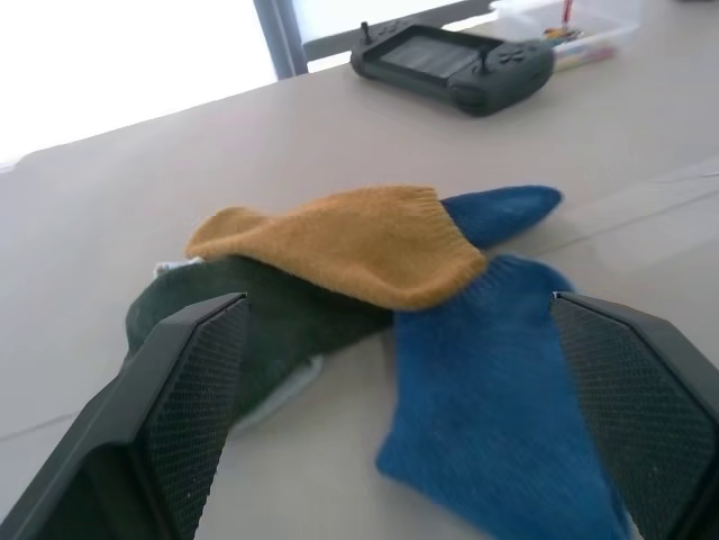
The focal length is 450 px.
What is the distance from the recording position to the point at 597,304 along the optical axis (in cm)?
8.8

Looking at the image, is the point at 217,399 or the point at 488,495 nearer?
the point at 217,399

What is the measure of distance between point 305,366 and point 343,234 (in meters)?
0.072

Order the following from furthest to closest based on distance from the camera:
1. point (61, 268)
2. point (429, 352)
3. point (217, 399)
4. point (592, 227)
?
point (61, 268) → point (592, 227) → point (429, 352) → point (217, 399)

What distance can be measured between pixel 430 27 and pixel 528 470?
1.430 feet

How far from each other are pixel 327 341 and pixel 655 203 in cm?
21.2

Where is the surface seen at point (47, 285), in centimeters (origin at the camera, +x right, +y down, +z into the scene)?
(-23.1, 0.9, 32.8)

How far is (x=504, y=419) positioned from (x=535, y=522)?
0.124 feet

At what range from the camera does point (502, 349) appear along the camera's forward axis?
0.200m

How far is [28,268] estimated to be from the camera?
35.2 cm

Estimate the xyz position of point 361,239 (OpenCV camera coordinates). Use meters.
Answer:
(0.001, -0.018, 0.233)

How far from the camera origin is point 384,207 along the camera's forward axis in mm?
246

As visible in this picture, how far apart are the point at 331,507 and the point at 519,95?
0.331 metres

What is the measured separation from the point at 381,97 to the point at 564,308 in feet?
1.304

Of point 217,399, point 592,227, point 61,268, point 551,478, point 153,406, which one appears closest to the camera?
point 153,406

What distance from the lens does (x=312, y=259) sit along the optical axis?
0.227 meters

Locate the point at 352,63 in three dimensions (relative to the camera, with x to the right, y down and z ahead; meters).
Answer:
(-0.007, -0.232, 0.492)

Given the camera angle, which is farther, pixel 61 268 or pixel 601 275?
pixel 61 268

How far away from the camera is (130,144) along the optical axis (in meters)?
0.506

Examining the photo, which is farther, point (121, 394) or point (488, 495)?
point (488, 495)

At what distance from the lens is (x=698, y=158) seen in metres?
0.287

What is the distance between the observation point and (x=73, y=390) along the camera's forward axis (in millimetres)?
248

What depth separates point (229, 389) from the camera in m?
0.089
